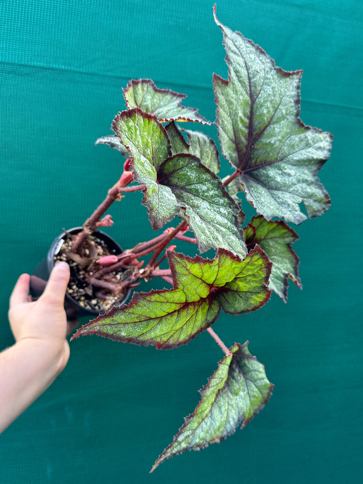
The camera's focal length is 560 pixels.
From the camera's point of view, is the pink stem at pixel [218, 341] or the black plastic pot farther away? the black plastic pot
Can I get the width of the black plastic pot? 4.7 in
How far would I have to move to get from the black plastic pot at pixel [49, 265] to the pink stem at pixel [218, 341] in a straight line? 9.2 in
